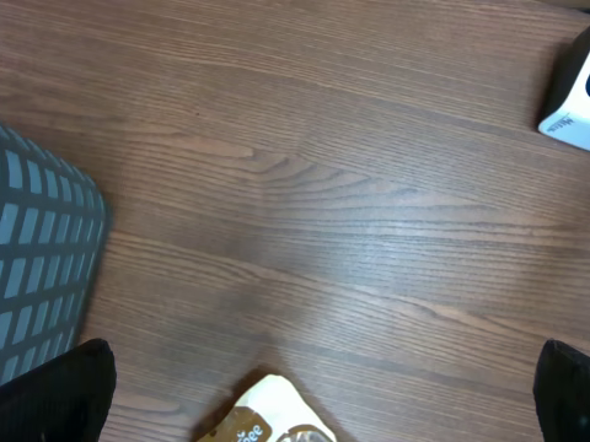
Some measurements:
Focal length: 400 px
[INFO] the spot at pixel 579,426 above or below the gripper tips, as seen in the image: below
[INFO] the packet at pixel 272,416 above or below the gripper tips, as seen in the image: below
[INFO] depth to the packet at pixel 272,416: 40 centimetres
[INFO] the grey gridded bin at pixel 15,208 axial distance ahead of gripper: 15 centimetres
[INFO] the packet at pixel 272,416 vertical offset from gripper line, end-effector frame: down 28 centimetres
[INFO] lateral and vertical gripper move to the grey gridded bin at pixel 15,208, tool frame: left 19 centimetres, down 3 centimetres
